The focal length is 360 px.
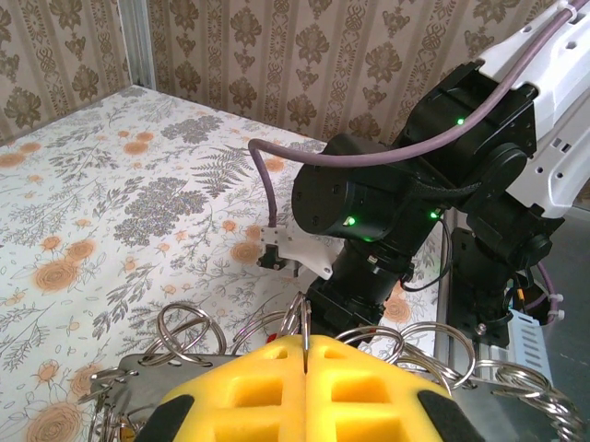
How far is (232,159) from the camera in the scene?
2.091 ft

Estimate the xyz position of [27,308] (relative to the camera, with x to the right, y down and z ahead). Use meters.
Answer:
(-0.285, 0.092, 0.374)

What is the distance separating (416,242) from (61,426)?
0.334 meters

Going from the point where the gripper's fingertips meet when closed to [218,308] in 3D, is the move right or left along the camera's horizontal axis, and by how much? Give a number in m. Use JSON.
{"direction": "left", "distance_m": 0.093}

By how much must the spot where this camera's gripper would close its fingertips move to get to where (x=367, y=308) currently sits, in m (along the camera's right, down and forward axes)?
(0.057, 0.040, 0.210)

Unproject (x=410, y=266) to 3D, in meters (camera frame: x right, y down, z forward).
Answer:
(0.097, 0.039, 0.309)

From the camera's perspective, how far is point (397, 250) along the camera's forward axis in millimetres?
288

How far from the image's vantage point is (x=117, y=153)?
0.602 m

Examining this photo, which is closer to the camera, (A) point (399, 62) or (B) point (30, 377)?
(B) point (30, 377)

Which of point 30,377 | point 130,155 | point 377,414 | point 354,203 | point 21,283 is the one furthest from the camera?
point 130,155

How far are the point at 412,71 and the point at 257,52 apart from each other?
0.313 m

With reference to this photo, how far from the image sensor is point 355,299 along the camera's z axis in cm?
30.4

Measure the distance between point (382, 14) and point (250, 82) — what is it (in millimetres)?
305

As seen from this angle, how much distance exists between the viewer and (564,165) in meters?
0.354

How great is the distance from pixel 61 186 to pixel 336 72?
52.0cm

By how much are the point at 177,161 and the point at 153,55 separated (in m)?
0.382

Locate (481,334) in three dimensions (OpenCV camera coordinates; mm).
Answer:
(218, 135, 423)

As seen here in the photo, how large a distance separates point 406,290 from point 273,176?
295 millimetres

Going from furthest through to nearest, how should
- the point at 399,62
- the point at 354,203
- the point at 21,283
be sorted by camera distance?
1. the point at 399,62
2. the point at 21,283
3. the point at 354,203

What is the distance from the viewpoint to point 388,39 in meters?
0.636

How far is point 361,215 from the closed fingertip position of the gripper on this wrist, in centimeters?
15.4

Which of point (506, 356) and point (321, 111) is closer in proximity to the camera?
point (506, 356)

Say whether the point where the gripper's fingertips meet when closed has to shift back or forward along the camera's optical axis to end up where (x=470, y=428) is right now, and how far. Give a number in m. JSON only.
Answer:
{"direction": "back", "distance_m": 0.039}

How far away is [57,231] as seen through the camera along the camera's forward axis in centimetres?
45.8

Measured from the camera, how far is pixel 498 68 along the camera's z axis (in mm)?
241

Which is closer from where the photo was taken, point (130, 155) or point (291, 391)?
point (291, 391)

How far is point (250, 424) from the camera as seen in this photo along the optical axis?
2.31 inches
